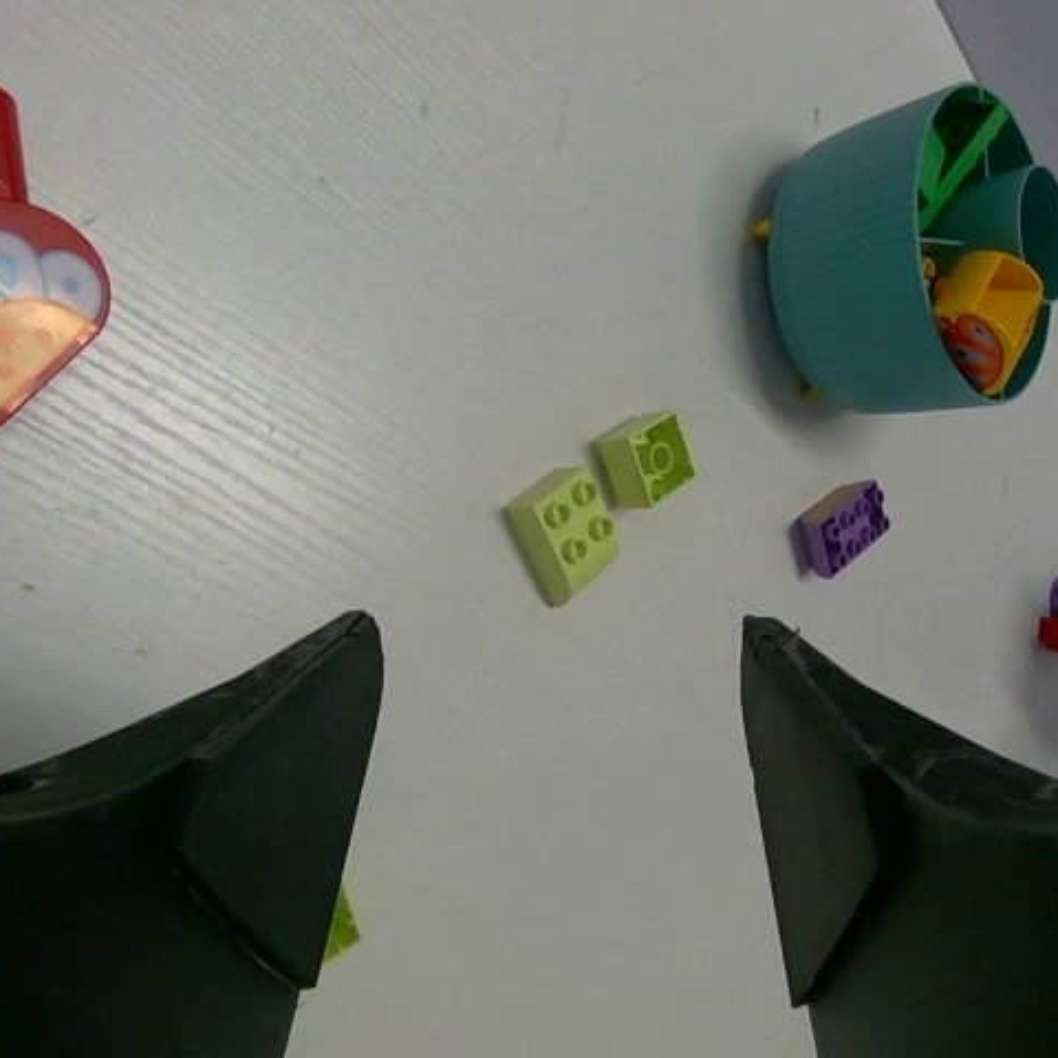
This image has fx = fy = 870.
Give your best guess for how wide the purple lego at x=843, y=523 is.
A grasp on the purple lego at x=843, y=523 requires a jaw opening of about 0.037 m.
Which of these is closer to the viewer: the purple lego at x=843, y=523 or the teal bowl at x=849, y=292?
Of the teal bowl at x=849, y=292 and the purple lego at x=843, y=523, the one nearer the lens is the teal bowl.
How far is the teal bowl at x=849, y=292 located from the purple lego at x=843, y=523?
The distance separating the teal bowl at x=849, y=292 and the purple lego at x=843, y=523 is roughly 0.125 m.
